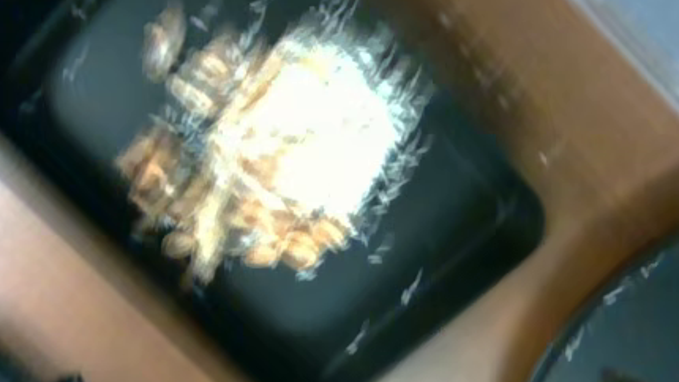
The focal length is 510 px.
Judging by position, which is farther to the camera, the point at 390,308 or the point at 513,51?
the point at 390,308

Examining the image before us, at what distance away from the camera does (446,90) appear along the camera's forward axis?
276 mm

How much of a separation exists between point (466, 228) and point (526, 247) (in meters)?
0.034

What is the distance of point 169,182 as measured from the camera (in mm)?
288

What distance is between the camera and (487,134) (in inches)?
10.98

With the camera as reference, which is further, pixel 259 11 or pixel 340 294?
pixel 340 294

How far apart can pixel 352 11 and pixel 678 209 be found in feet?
0.686

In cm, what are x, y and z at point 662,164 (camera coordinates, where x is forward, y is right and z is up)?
(27.8, 17.7, 1.4)

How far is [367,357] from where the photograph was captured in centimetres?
29.5

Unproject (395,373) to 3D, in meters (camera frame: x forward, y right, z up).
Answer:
(0.298, 0.033, -0.108)

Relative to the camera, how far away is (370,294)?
29.6 centimetres

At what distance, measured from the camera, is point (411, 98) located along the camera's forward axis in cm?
27.8

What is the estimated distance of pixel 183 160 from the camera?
28.6cm

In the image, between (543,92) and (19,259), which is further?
(19,259)

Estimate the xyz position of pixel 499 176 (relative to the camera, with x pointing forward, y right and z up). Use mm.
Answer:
(283, 88, 8)

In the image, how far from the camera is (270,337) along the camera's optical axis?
0.992 feet

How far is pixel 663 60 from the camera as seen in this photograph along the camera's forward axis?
0.887ft

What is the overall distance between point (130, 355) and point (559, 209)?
26.3 centimetres

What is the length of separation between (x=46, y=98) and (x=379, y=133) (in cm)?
18.4

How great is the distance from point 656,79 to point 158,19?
0.266 meters

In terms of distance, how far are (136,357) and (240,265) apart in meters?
0.085
